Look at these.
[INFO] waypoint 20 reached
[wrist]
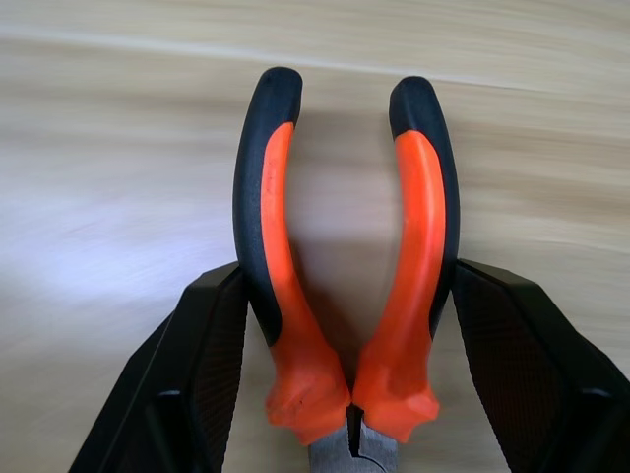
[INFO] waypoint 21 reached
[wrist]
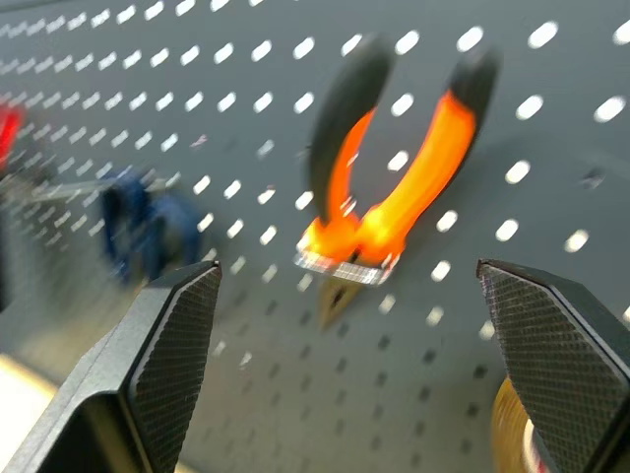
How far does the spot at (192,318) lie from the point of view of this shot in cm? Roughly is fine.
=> 8 centimeters.
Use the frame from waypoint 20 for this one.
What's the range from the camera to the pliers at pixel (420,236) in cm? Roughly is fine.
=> 9 centimeters.
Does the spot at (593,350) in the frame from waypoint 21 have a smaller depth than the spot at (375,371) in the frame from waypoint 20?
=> Yes.
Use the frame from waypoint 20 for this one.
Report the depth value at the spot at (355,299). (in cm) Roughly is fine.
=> 11 centimeters.
